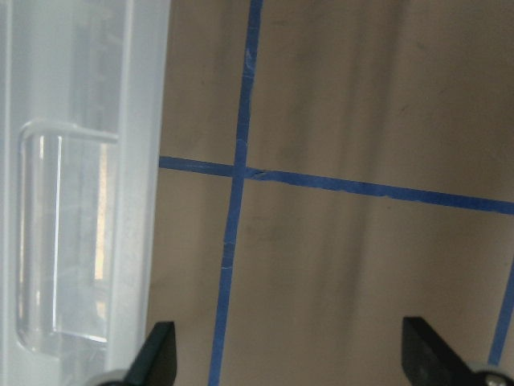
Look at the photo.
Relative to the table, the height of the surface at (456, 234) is 0 mm.
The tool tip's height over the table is 156 mm.
